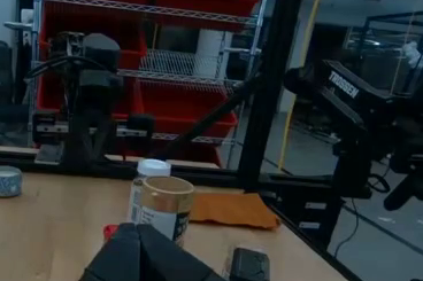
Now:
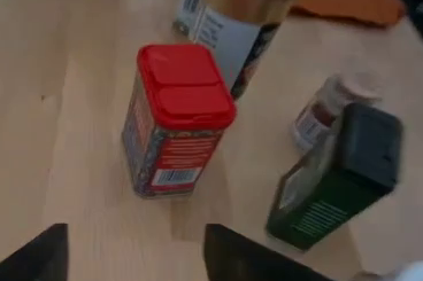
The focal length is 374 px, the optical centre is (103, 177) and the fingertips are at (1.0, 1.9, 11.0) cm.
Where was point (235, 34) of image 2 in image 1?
[162, 220]
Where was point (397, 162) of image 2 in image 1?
[267, 273]
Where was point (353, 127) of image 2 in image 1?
[239, 258]
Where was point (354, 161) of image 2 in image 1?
[240, 272]
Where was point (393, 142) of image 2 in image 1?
[263, 264]
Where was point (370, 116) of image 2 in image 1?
[247, 252]
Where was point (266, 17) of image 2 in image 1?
[178, 208]
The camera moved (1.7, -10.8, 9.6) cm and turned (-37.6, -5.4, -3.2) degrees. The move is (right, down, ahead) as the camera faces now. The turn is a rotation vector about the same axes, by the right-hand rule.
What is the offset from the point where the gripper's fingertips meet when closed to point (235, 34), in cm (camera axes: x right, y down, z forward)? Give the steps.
In image 1: (162, 220)
Lens distortion: small
Corrected for the turn = (162, 220) rotated by (37.6, 5.4, 3.2) degrees = (217, -45)
Disparity in y = -45 - 34 = -79 px
Pixels from centre = -45 - 177 = -222 px
Depth = (focal length × move down - pixels from centre × move ahead) / disparity = (374 × (-10.8) - (-222) × 9.6) / (-79) = (-4039.2 - (-2131.2)) / (-79) = -1908 / (-79) = 24.2 cm
Right of the camera = (x - centre x) × depth / focal length = (235 - 103) × 24.2 / 374 = 8.5 cm
Down from the camera = (y - centre y) × depth / focal length = (34 - 177) × 24.2 / 374 = -9.3 cm
From the fingertips = (right, down, depth) - fingertips = (8.5, -9.3, 24.2) - (1.0, 1.9, 11.0) = (7.5, -11.2, 13.2) cm
Is that point where the fingertips would close? no
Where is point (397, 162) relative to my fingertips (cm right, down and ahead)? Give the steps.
In image 1: (267, 273)
Lens distortion: small
Corrected for the turn = (267, 273) rotated by (37.6, 5.4, 3.2) degrees = (322, 27)
Disparity in y = 27 - 162 = -135 px
Pixels from centre = 27 - 177 = -150 px
Depth = (focal length × move down - pixels from centre × move ahead) / disparity = (374 × (-10.8) - (-150) × 9.6) / (-135) = (-4039.2 - (-1440)) / (-135) = -2599.2 / (-135) = 19.3 cm
Right of the camera ≈ 15.4 cm
Down from the camera ≈ -0.8 cm
From the fingertips = (right, down, depth) - fingertips = (15.4, -0.8, 19.3) - (1.0, 1.9, 11.0) = (14.4, -2.7, 8.3) cm
Is that point where the fingertips would close? no
